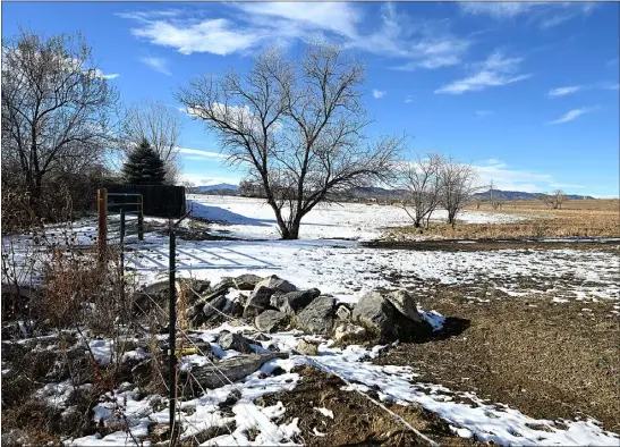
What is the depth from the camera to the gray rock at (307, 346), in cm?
567.6
